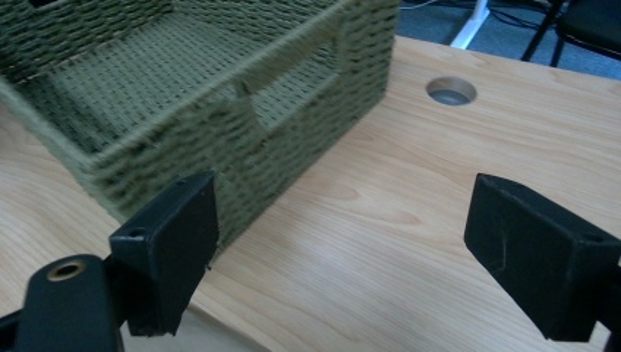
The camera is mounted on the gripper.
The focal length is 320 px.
**Question:** distance from camera to pixel column 491, row 298? Give it in cm. Answer in a sentence.
**Answer:** Judging by eye, pixel column 491, row 298 is 19.4 cm from the camera.

**Question:** What's the camera depth reading for pixel column 514, row 94? Give it in cm. Answer in a sentence.
**Answer:** In this image, the depth of pixel column 514, row 94 is roughly 31.1 cm.

**Question:** How far does pixel column 217, row 100 lie from the point of view of this shot? Give it in cm. Answer in a sentence.
**Answer:** Pixel column 217, row 100 sits 16.3 cm from the camera.

**Question:** distance from pixel column 514, row 94 to pixel column 491, row 298? Give it in cm. Answer in a sentence.
**Answer:** The vector from pixel column 514, row 94 to pixel column 491, row 298 has a length of 21.4 cm.

**Question:** farther from camera: pixel column 448, row 201 than pixel column 544, row 280? Answer yes or no.
**Answer:** yes

**Question:** If you stretched a string from pixel column 217, row 100 straight to pixel column 573, row 81, how long would it be? Give it in cm. Answer in a sentence.
**Answer:** Taking depth into account, pixel column 217, row 100 and pixel column 573, row 81 are 35.3 cm apart.

**Question:** Say the depth of pixel column 173, row 41. Give it in cm. Answer in a sentence.
**Answer:** Pixel column 173, row 41 has a depth from the camera of 43.3 cm.

